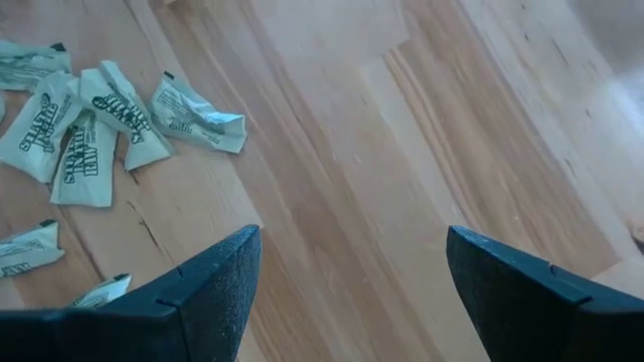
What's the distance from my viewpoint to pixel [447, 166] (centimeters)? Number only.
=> 18.5
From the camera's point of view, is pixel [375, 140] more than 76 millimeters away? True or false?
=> True
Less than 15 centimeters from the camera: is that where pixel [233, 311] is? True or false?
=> True
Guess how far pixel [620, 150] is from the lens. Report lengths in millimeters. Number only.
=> 188
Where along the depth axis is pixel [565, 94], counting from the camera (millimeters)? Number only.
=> 191
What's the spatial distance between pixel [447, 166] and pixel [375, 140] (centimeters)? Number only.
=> 4.3
